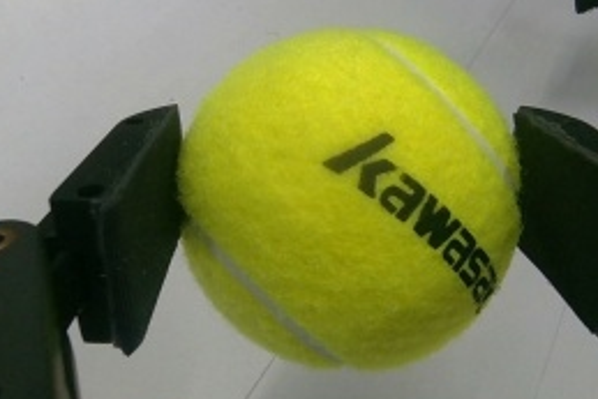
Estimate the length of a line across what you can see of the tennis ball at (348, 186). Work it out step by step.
True size ≈ 5.2 cm
Edges: (348, 31), (348, 363)
Size in pixels = 363 - 31 = 332 px
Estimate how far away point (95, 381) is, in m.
0.18
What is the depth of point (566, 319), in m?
0.21
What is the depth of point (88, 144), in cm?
23.8
